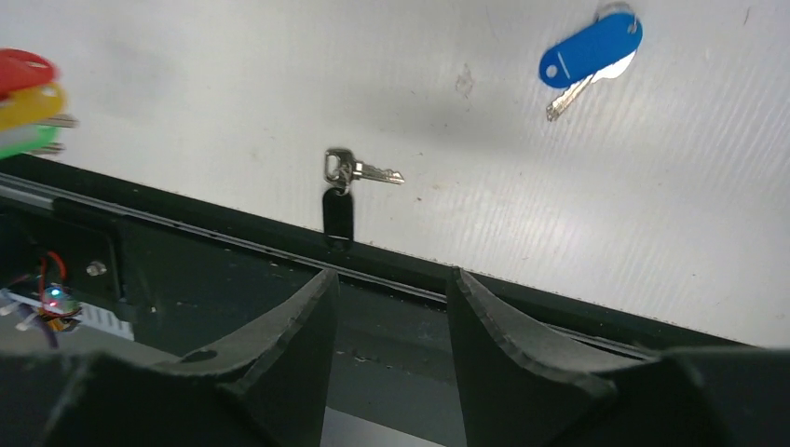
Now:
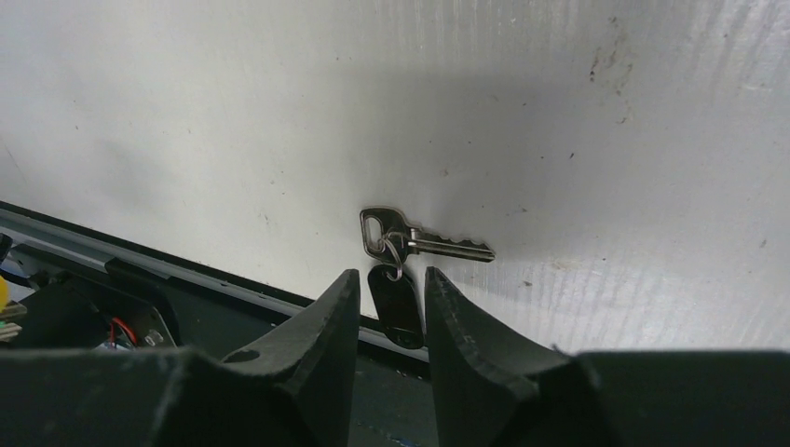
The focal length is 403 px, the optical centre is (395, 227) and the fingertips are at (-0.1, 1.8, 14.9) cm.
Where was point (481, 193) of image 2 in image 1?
[399, 143]
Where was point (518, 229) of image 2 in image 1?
[417, 165]
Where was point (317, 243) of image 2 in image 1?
[289, 174]
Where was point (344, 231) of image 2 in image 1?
[311, 165]
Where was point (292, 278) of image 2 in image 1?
[261, 203]
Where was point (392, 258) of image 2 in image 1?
[342, 182]
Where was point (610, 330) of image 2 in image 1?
[459, 226]
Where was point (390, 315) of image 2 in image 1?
[332, 225]
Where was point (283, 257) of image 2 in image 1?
[258, 185]
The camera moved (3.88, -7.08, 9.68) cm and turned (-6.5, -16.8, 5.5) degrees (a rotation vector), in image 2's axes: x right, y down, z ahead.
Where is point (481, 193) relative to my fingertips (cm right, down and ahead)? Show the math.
Same point in image 1: (399, 143)
Lens distortion: small
With the camera's turn undone = (399, 143) rotated by (6.5, 16.8, -5.5) degrees = (512, 83)
Shift in y = 83 − 193 = -110 px
Pixels from centre = 83 − 227 = -144 px
Depth = (focal length × move down − pixels from centre × move ahead) / shift = (403 × (-7.08) − (-144) × 9.68) / (-110) = (-2853.24 − (-1393.92)) / (-110) = -1459.32 / (-110) = 13.3 cm
Right of the camera = (x − centre x) × depth / focal length = (481 − 395) × 13.3 / 403 = 2.8 cm
Down from the camera = (y − centre y) × depth / focal length = (193 − 227) × 13.3 / 403 = -1.1 cm
From the fingertips = (right, down, depth) − fingertips = (2.8, -1.1, 13.3) − (-0.1, 1.8, 14.9) = (2.9, -2.9, -1.6) cm
Is that point where the fingertips would close? no
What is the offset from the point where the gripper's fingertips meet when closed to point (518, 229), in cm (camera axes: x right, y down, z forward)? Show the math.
Same point in image 1: (417, 165)
Lens distortion: small
With the camera's turn undone = (417, 165) rotated by (6.5, 16.8, -5.5) degrees = (534, 104)
Shift in y = 104 − 229 = -125 px
Pixels from centre = 104 − 227 = -123 px
Depth = (focal length × move down − pixels from centre × move ahead) / shift = (403 × (-7.08) − (-123) × 9.68) / (-125) = (-2853.24 − (-1190.64)) / (-125) = -1662.6 / (-125) = 13.3 cm
Right of the camera = (x − centre x) × depth / focal length = (518 − 395) × 13.3 / 403 = 4.1 cm
Down from the camera = (y − centre y) × depth / focal length = (229 − 227) × 13.3 / 403 = 0.1 cm
From the fingertips = (right, down, depth) − fingertips = (4.1, 0.1, 13.3) − (-0.1, 1.8, 14.9) = (4.2, -1.7, -1.6) cm
Is that point where the fingertips would close? no
